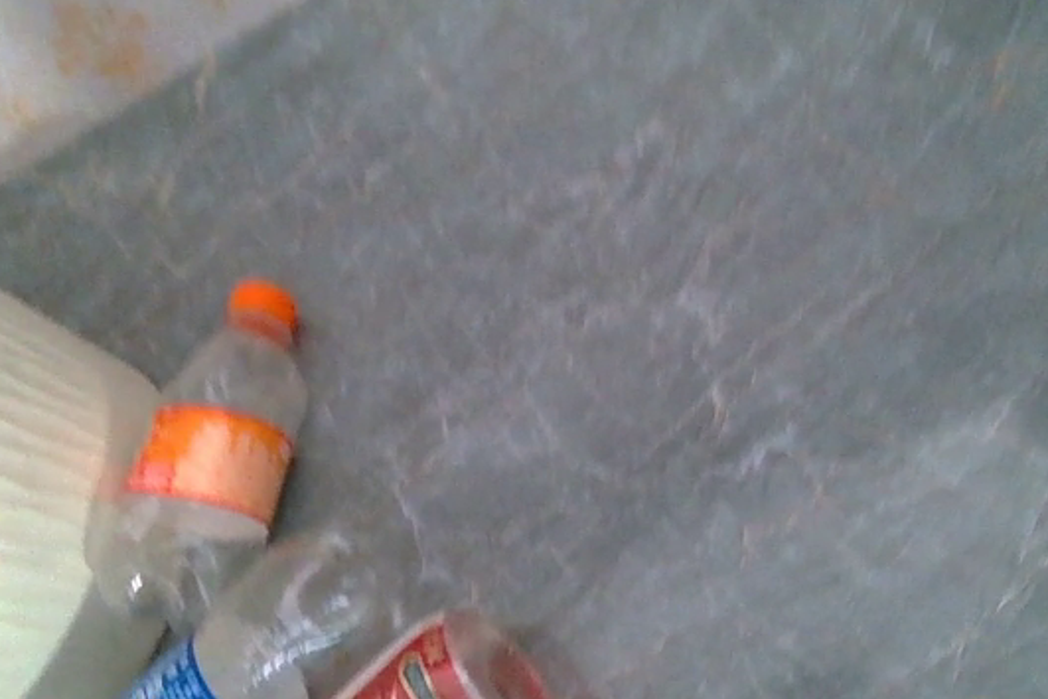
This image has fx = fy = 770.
real length of the bottle seen at (184, 526)	15 centimetres
breadth of the bottle seen at (184, 526)	6 centimetres
the bottle seen at (184, 526) depth (from camera)	30 centimetres
